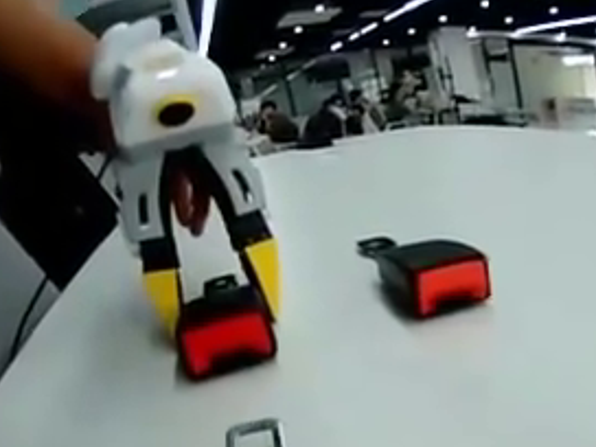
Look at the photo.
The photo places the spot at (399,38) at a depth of 6.2 m.
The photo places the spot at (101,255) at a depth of 0.6 m.
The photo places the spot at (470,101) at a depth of 5.4 m.
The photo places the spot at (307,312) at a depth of 0.3 m.
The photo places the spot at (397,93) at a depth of 5.7 m.
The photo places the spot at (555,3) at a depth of 5.0 m.
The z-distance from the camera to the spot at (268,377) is 0.2 m.
